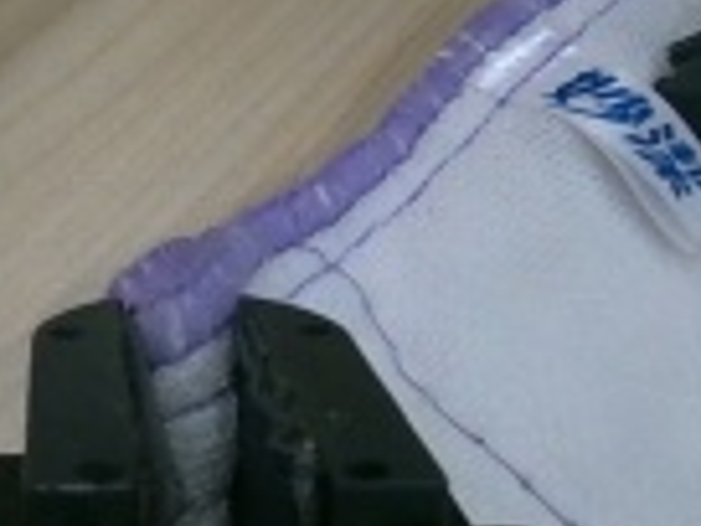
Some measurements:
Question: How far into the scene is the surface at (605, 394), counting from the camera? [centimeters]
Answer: 11.9 centimetres

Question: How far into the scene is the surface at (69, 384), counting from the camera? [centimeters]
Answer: 8.4 centimetres

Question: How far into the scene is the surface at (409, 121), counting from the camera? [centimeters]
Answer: 13.8 centimetres

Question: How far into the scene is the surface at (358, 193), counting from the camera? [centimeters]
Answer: 13.1 centimetres

